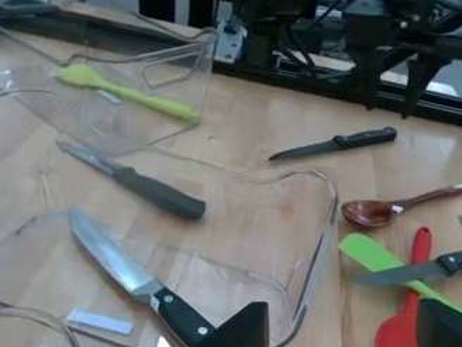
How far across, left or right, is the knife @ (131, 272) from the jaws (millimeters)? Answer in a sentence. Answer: Compared with the fingertips, the knife @ (131, 272) sits off to the side by 131 millimeters to the left.
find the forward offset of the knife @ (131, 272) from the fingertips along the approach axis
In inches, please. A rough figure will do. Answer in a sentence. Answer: The approach-axis offset between the TCP and the knife @ (131, 272) is 8 inches.
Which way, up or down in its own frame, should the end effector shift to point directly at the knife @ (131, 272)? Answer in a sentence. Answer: To aim directly at the knife @ (131, 272), the end effector must shift, in its own frame, down.
